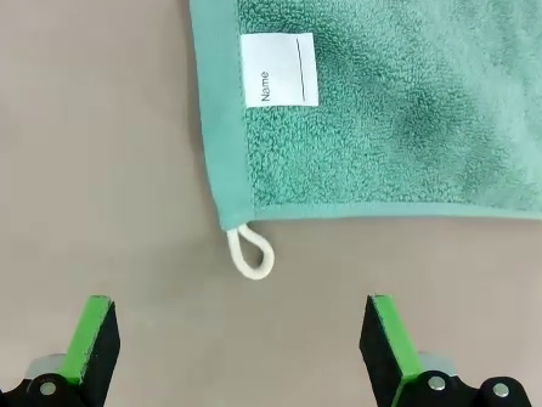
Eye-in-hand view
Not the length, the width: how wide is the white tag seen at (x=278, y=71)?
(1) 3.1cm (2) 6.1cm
(1) 3.1cm
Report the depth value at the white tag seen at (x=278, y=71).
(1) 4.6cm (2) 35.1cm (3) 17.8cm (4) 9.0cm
(3) 17.8cm
